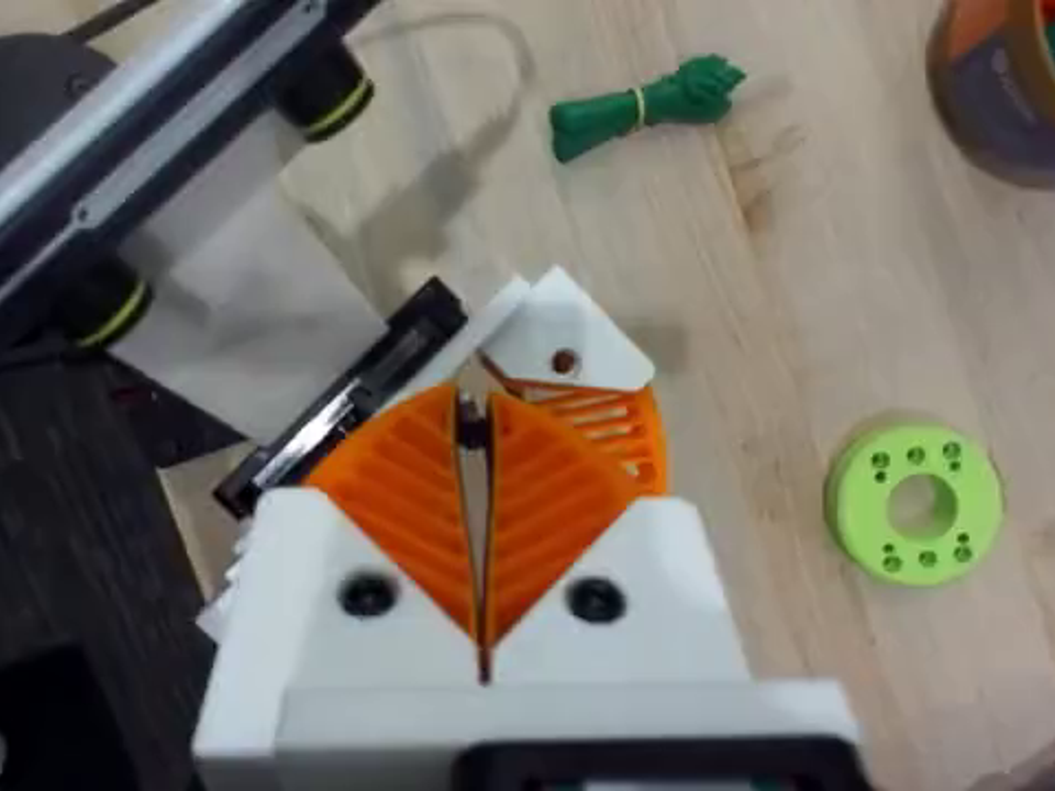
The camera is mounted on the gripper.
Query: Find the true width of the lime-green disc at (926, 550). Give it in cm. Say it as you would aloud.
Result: Nine centimetres
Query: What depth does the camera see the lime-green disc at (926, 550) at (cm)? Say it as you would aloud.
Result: Forty-three centimetres
